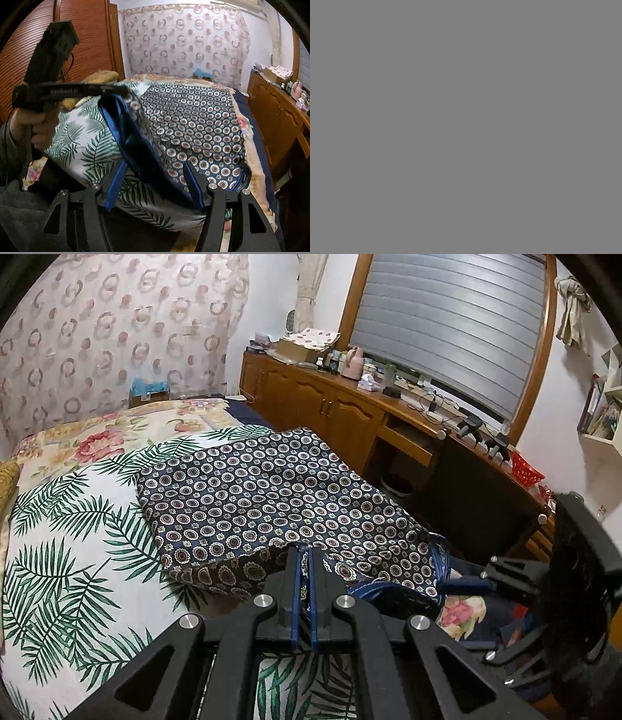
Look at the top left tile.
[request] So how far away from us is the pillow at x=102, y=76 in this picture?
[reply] 54.7 cm
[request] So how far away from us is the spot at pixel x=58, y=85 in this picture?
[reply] 10.8 cm
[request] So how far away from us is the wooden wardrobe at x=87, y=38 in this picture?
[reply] 79.6 cm
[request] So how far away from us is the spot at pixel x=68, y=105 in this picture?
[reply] 40.4 cm
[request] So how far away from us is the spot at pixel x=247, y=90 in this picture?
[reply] 157.5 cm
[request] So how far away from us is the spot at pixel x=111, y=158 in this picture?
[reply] 22.7 cm
